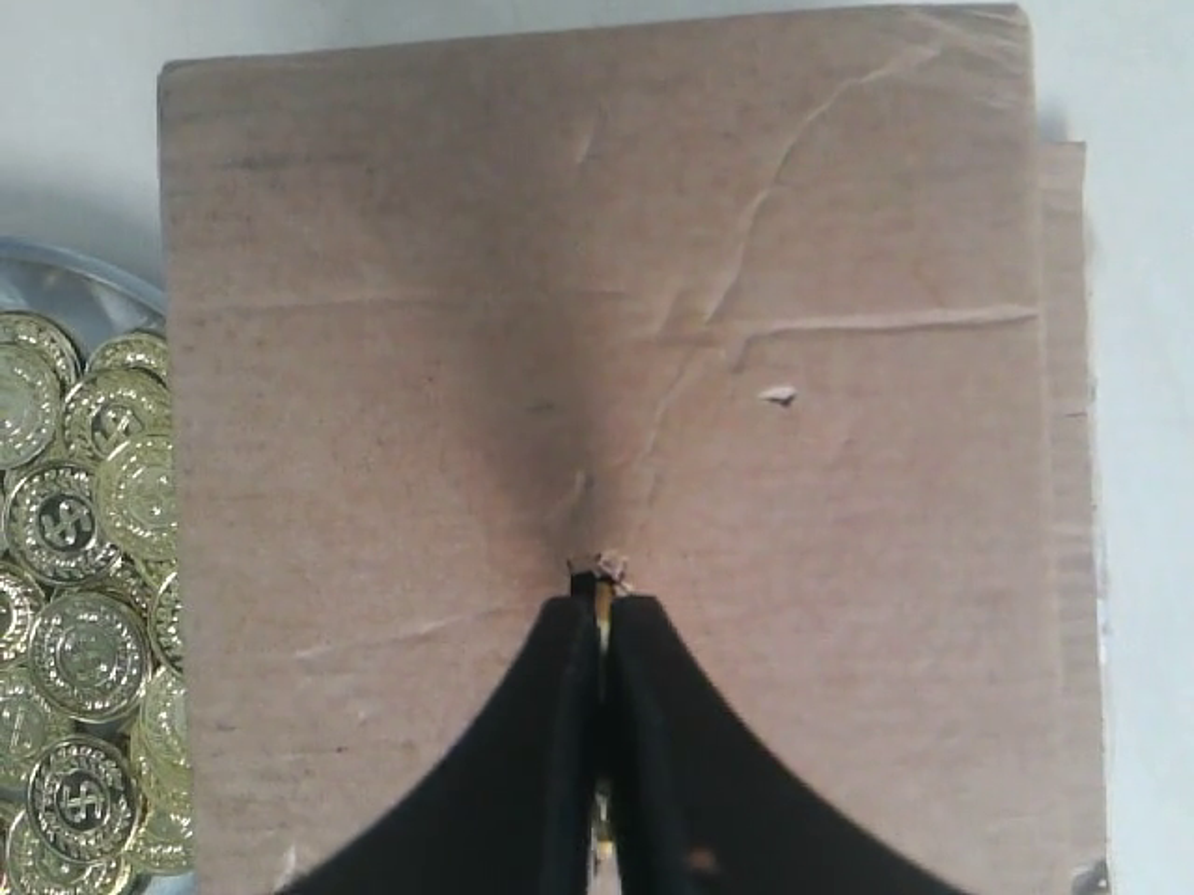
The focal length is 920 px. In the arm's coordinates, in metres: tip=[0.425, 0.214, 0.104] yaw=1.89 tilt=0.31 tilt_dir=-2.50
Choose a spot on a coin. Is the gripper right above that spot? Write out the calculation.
Coin: at (88, 651)
Spot straight below the gripper: (613, 630)
Offset right in the picture ≈ -0.143 m
Offset up in the picture ≈ -0.040 m
Picture right, in the arm's axes = (cos(yaw), sin(yaw)) = (cos(1.89), sin(1.89)) = (-0.314, 0.949)
Picture up, in the arm's axes = (-sin(yaw), cos(yaw)) = (-0.949, -0.314)
Move = offset right × picture right + offset up × picture up = -0.143 × (-0.314, 0.949) + (-0.040) × (-0.949, -0.314) = (0.083, -0.123) m
Goal = tip + move = (0.425, 0.214) + (0.083, -0.123) = (0.508, 0.091) m
Length of the move = √(0.083² + (-0.123)²) = 0.148 m
Lined up (within 0.02 m)? 0.148 ≥ 0.02, so no
